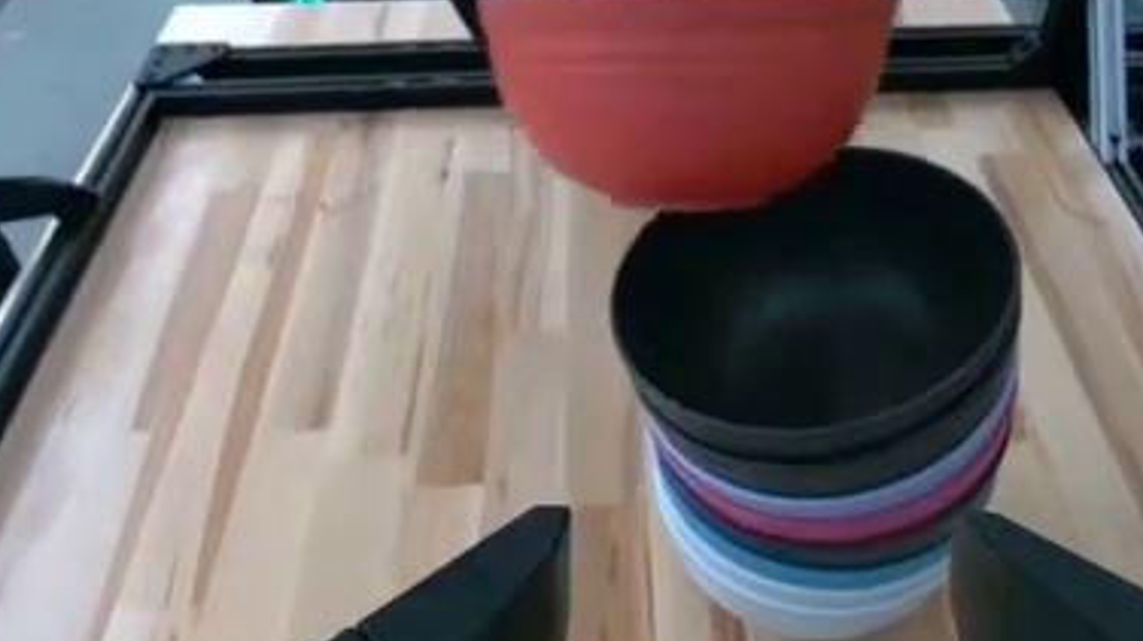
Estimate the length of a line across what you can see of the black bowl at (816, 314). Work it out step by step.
Real size ≈ 14.7 cm
Opposite edges: (633, 379), (1013, 242)
Size in pixels = √((1013 - 633)² + (379 - 242)²) = 404 px
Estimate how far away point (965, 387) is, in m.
0.321
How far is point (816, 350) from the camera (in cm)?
41.0
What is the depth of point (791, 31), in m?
0.302
